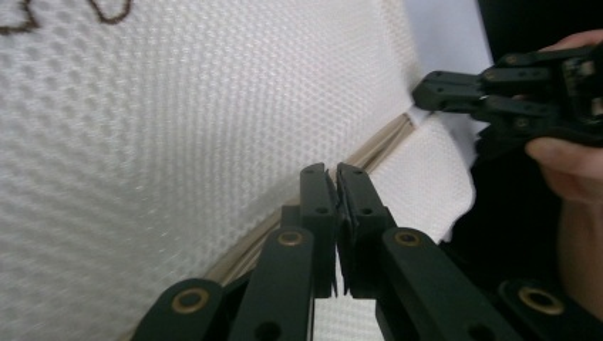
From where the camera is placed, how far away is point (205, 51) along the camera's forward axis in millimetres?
108

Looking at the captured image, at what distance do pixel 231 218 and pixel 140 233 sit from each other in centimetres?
3.0

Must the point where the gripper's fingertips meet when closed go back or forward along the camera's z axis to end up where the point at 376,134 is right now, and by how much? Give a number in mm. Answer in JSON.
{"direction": "forward", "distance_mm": 62}

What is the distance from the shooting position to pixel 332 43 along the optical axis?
156 millimetres

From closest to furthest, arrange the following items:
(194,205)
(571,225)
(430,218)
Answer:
(194,205), (430,218), (571,225)

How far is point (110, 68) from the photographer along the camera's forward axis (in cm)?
8.4

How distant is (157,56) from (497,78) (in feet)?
0.666

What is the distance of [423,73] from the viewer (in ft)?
0.770

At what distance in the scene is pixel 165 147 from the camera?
95 millimetres

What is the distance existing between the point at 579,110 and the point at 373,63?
13.1 cm

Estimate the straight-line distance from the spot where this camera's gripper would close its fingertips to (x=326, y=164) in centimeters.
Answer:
3.4

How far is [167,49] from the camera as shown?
0.098m

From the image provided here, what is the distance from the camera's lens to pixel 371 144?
172 millimetres

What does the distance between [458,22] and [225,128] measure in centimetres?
29.2

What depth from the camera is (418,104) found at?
0.688 feet

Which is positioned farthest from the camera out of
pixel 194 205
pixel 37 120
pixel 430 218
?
pixel 430 218

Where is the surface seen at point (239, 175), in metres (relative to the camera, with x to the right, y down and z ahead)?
(-0.023, 0.002, 0.114)

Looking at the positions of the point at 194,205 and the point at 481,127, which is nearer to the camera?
the point at 194,205

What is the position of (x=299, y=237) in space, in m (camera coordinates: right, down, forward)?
(-0.001, 0.016, 0.072)

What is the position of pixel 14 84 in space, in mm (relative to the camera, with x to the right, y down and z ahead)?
(-66, -20, 71)

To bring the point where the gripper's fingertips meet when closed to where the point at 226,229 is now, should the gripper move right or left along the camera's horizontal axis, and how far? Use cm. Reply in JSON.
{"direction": "left", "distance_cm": 3.6}

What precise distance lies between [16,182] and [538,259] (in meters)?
0.434

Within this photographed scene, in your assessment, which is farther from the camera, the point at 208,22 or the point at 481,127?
the point at 481,127

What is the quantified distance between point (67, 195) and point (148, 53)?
0.154 ft

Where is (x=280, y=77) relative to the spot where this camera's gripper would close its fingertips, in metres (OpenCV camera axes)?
(-0.018, -0.047, 0.017)

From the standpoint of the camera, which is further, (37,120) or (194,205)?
(194,205)

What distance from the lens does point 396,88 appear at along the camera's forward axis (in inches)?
7.69
